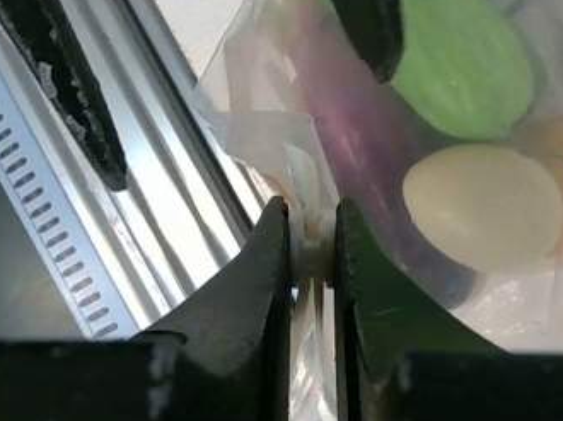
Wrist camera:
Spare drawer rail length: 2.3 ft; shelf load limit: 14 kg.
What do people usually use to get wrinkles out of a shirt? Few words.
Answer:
A clothes iron or steamer
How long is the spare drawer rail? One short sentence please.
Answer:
The spare drawer rail is 2.3 ft long.
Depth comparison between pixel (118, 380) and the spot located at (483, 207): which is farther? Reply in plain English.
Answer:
The spot located at (483, 207) is more distant.
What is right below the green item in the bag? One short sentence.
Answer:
A pale cream, egg-shaped item is just below it.
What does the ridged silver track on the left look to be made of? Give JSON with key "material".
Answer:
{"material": "metal"}
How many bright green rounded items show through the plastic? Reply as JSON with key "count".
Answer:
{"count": 1}
